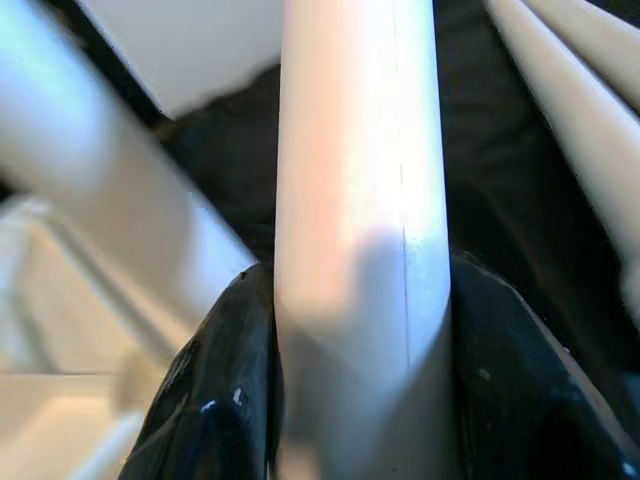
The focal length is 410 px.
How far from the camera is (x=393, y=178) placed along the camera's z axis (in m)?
0.07

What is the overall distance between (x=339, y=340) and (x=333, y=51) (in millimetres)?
54

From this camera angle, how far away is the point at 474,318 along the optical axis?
0.211 ft

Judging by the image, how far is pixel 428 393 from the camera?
2.58 inches

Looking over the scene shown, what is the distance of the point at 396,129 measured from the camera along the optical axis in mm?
74

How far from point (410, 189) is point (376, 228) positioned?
1.0 cm

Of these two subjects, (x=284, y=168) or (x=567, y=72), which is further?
(x=567, y=72)

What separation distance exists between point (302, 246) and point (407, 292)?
20 millimetres

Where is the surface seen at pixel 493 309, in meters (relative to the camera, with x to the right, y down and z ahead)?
(0.027, 0.012, 0.063)

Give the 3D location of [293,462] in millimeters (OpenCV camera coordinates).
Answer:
(-5, 38, 66)

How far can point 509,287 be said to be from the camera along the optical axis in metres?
0.07

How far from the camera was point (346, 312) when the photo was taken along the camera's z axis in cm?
6.5

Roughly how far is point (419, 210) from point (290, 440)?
45mm

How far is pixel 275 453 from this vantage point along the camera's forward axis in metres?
0.07

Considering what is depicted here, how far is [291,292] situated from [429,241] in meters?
0.03

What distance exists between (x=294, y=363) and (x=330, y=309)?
0.01 meters

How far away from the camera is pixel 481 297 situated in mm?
66

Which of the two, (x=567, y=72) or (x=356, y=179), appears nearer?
(x=356, y=179)

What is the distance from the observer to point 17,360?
277 mm

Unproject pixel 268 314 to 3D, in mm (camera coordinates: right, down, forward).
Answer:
(-9, 14, 70)
